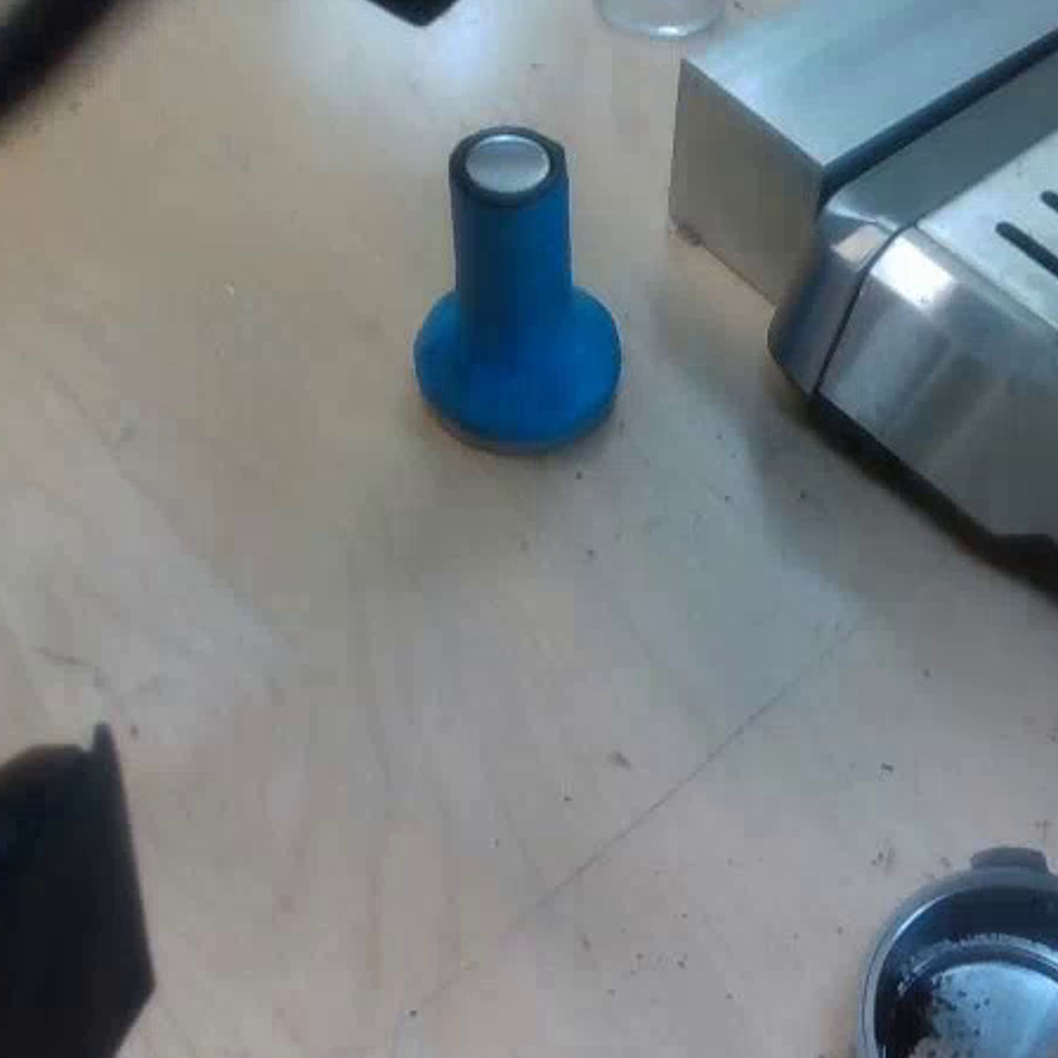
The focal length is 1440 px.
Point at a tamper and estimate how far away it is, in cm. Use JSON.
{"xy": [518, 305], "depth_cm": 32.5}
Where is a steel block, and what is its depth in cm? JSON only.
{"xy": [851, 93], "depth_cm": 35.4}
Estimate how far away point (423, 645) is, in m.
0.319
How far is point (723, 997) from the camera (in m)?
0.277
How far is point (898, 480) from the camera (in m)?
0.351
